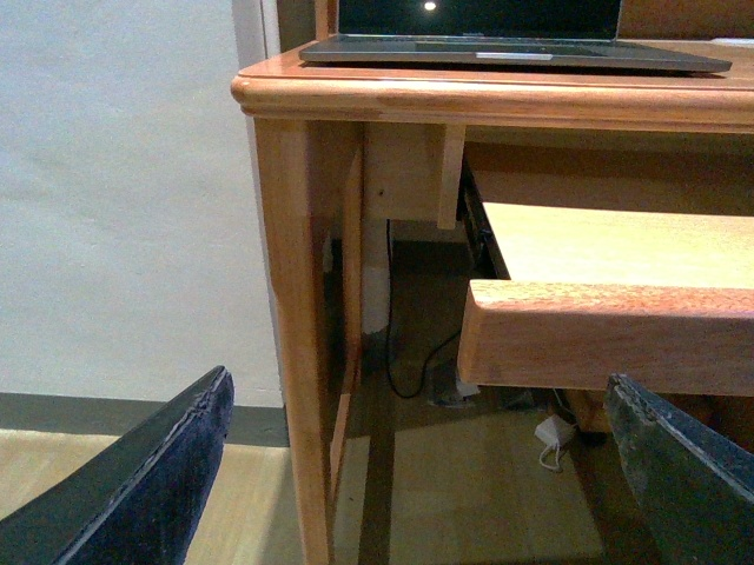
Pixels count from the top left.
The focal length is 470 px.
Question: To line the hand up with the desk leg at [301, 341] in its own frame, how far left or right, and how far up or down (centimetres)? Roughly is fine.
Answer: 8 cm to the left / 19 cm down

